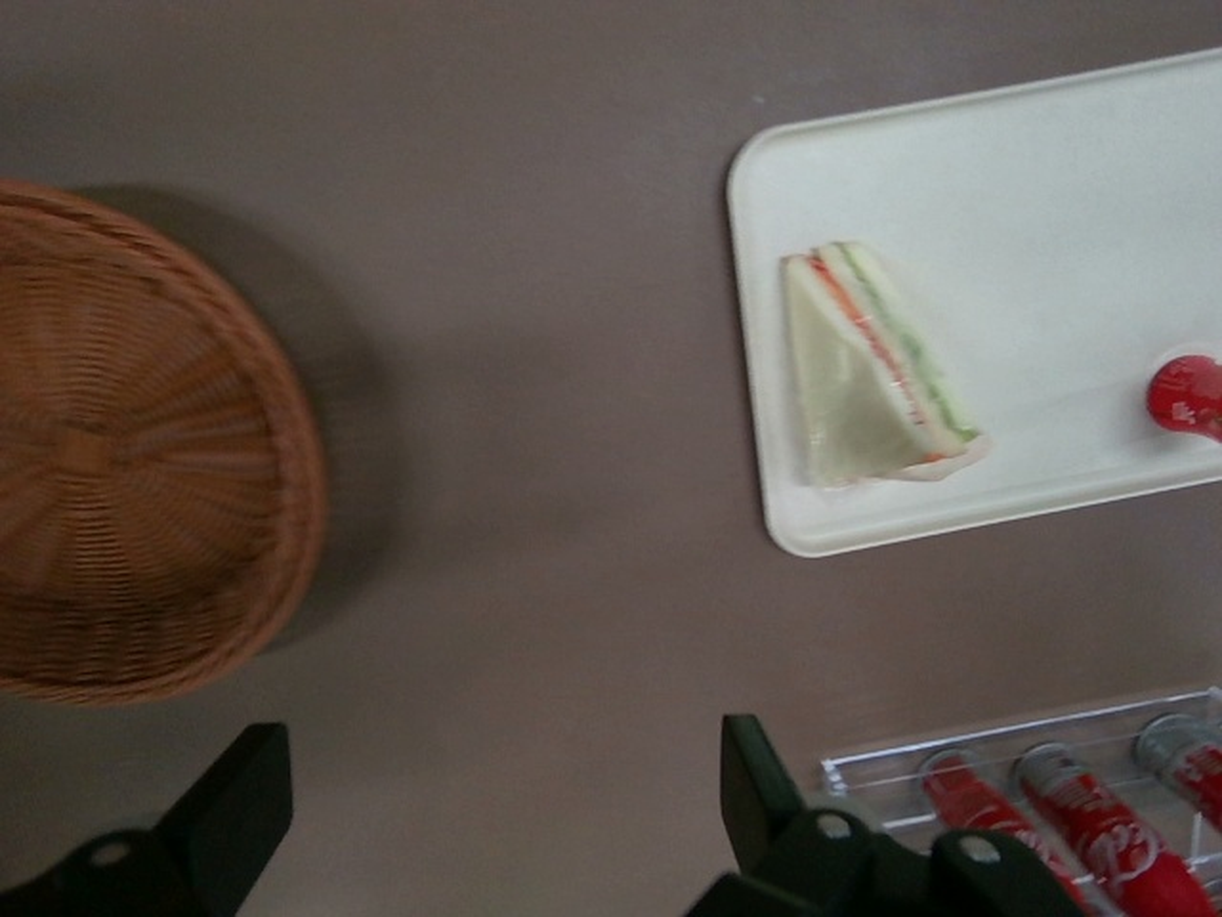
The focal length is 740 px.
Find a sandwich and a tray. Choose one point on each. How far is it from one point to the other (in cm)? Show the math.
Sandwich: at (869, 373), depth: about 44.1 cm
Tray: at (1032, 213), depth: about 43.7 cm
Difference across the image: about 13.5 cm
Depth difference = 44.1 - 43.7 = 0.4 cm
Straight-line distance = sqrt(difference across the image^2 + depth difference^2) = sqrt(13.5^2 + 0.4^2) = 13.5 cm
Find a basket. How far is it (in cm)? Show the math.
Location: (115, 440)
Edges: (164, 237), (164, 696)
Span in the image = 696 - 237 = 459 px
Actual span: about 25.8 cm
Depth = focal length * actual span / span in the image = 740 * 25.8 / 459 = 41.6 cm
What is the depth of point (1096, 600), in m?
0.522
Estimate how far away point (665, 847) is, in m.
0.562
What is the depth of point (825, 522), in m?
0.489
